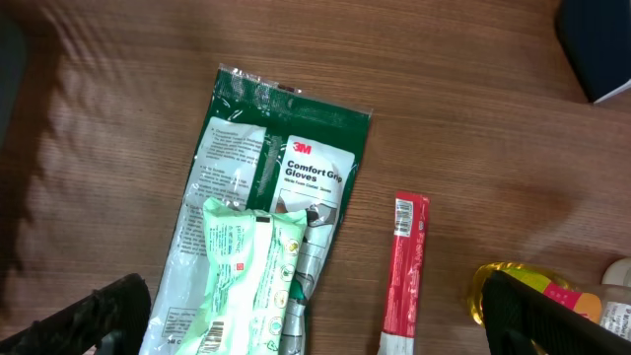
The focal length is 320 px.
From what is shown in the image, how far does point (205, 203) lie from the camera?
238 mm

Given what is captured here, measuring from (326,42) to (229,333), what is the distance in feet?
0.862

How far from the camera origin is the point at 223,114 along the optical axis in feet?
0.904

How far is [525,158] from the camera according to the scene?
315mm

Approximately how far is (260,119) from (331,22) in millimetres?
121

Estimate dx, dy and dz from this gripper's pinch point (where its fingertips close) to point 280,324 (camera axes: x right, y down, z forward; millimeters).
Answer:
(-26, 73, 137)

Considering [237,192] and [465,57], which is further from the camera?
[465,57]

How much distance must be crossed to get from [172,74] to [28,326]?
23.2cm

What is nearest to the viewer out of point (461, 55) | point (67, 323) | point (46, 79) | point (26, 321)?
point (67, 323)

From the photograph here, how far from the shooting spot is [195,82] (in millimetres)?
285

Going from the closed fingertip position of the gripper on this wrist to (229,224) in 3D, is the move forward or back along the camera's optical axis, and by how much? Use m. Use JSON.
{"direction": "forward", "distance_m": 0.140}

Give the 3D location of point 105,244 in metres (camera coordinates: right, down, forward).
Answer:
(-0.174, 0.054, 0.261)

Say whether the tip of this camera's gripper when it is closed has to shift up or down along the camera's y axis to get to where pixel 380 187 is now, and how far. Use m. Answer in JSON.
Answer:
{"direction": "up", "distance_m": 0.025}

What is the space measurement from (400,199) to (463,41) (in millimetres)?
176

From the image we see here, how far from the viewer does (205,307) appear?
234mm

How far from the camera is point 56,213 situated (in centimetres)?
25.9

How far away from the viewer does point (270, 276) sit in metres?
0.237

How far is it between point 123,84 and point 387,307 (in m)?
0.299

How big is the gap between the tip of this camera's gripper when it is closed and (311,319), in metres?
0.199

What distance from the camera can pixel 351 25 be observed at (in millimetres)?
309

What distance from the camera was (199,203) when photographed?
10.12 inches

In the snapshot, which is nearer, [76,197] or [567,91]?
[76,197]

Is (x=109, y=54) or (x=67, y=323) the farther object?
(x=109, y=54)

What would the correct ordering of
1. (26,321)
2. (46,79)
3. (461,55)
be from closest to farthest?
(26,321) < (46,79) < (461,55)

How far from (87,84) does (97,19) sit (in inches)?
2.39

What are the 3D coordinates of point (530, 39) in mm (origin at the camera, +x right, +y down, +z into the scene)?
(224, -145, 331)

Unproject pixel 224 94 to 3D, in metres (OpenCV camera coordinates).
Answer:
(-0.080, -0.073, 0.278)
